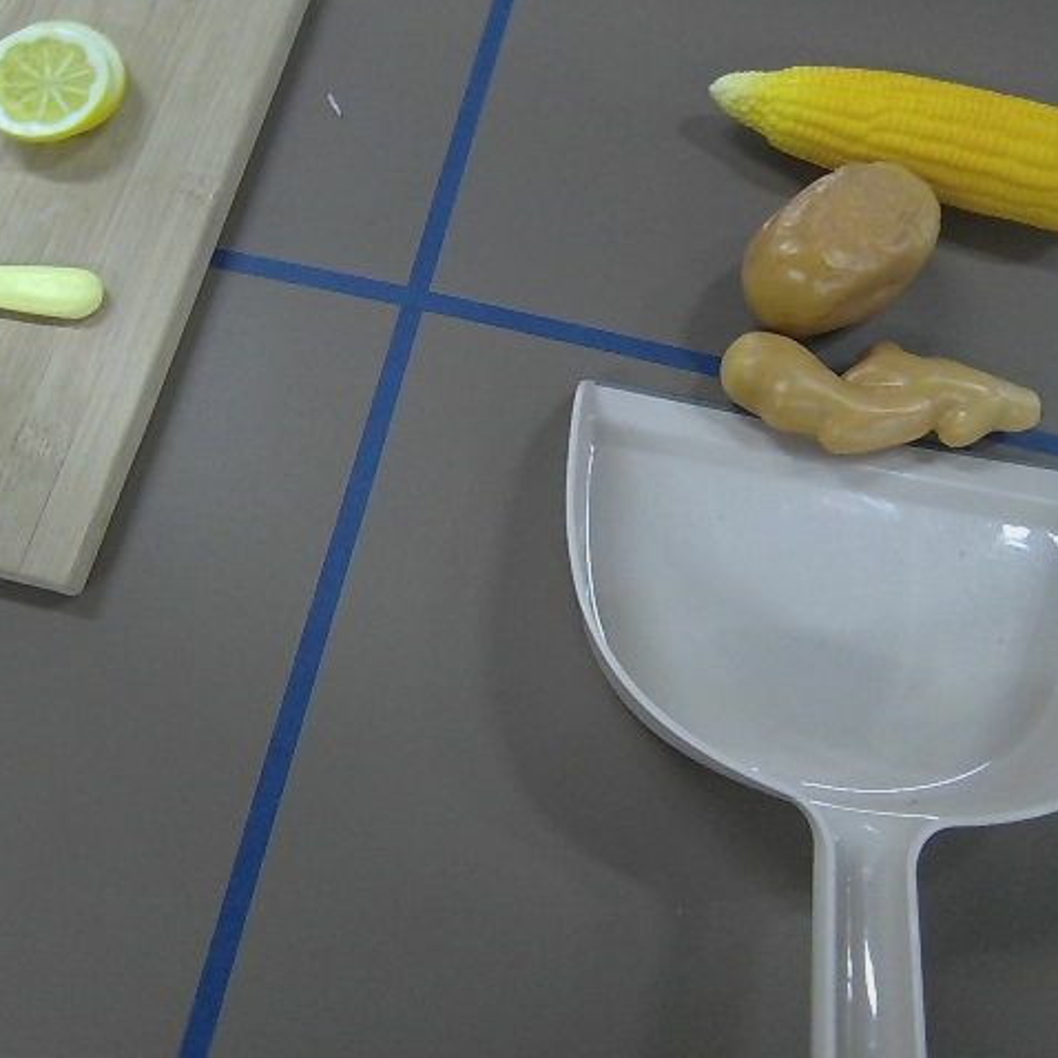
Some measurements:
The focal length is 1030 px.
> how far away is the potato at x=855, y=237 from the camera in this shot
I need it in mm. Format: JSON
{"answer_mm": 413}
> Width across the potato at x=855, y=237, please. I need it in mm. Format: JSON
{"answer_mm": 60}
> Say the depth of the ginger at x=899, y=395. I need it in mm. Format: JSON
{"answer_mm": 419}
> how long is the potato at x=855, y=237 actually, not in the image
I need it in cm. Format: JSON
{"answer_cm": 8.7}
